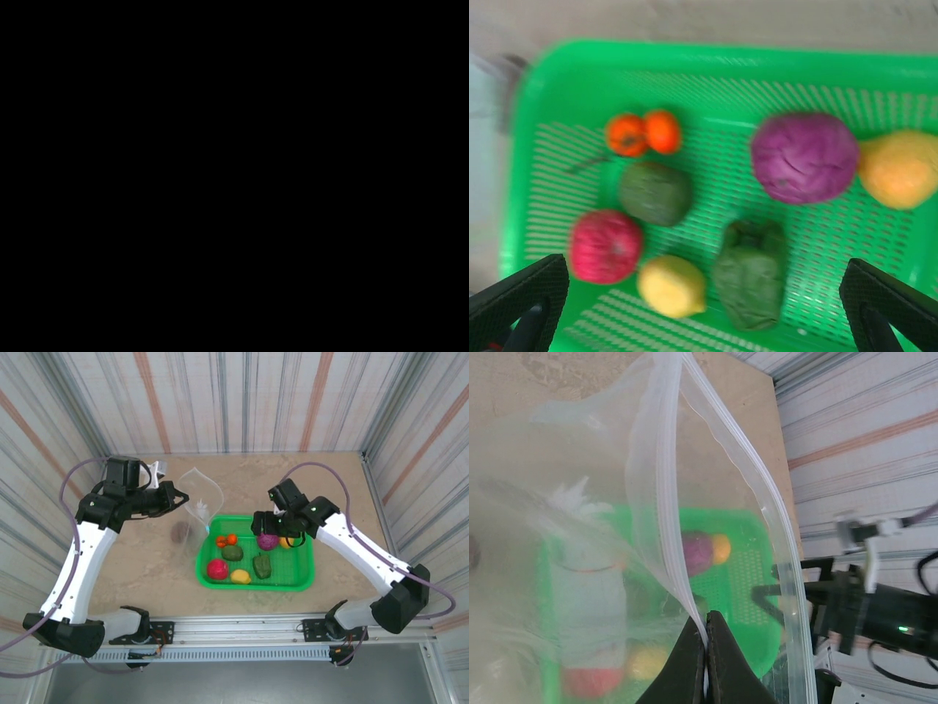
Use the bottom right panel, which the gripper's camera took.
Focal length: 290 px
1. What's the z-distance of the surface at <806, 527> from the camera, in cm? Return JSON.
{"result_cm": 84.9}
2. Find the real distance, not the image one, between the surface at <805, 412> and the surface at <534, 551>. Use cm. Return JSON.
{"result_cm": 79.1}
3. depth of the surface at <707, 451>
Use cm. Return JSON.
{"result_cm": 57.9}
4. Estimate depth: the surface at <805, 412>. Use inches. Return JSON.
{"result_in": 32.5}
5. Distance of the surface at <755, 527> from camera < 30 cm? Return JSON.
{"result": false}
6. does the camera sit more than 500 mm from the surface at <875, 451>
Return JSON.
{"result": true}
